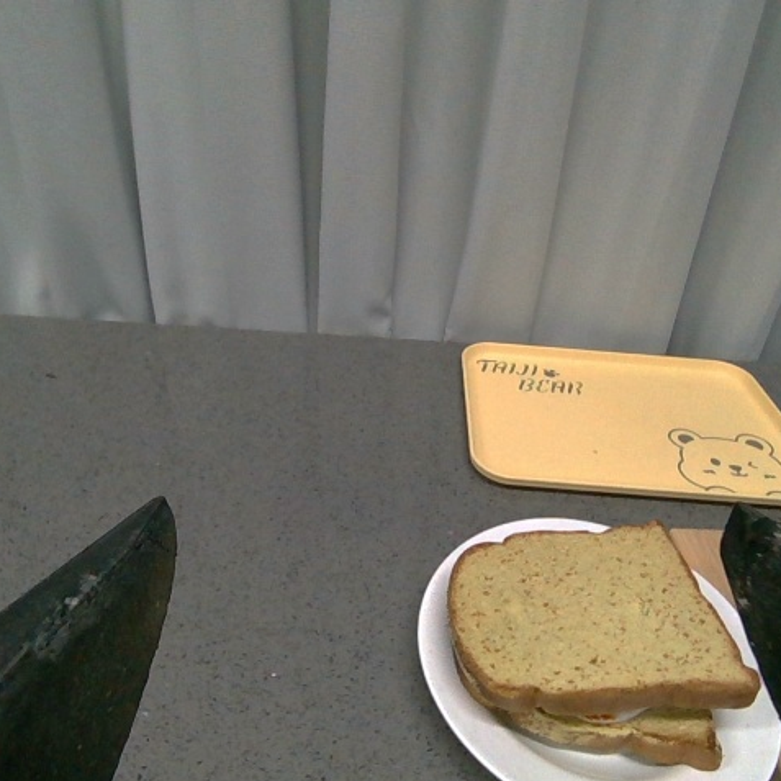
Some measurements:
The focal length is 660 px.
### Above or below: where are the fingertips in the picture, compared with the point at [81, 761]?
above

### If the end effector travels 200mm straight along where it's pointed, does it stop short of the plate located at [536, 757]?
no

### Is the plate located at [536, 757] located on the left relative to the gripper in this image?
no

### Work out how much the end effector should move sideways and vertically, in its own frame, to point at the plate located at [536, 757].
right 68mm, down 257mm

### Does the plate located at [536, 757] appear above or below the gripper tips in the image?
below

